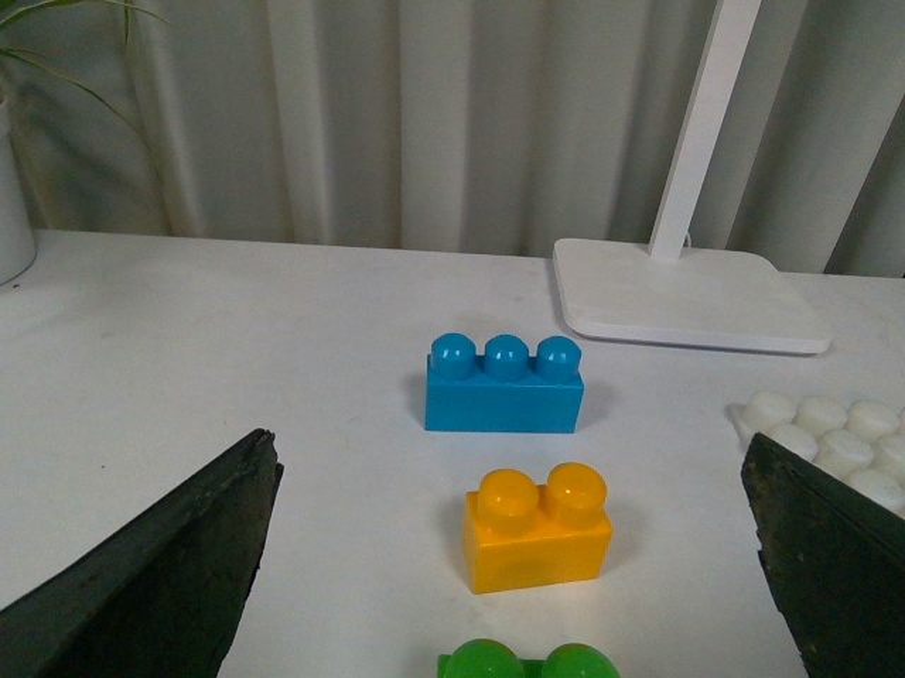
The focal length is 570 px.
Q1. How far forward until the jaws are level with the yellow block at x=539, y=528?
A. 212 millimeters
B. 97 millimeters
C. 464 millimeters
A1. B.

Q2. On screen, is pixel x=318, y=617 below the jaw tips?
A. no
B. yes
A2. B.

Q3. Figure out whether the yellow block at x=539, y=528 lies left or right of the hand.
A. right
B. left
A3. A.

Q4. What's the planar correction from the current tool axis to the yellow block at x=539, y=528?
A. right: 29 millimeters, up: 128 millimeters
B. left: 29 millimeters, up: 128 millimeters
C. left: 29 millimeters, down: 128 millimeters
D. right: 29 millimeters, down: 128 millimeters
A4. D.

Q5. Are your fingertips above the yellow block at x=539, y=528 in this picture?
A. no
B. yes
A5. B.

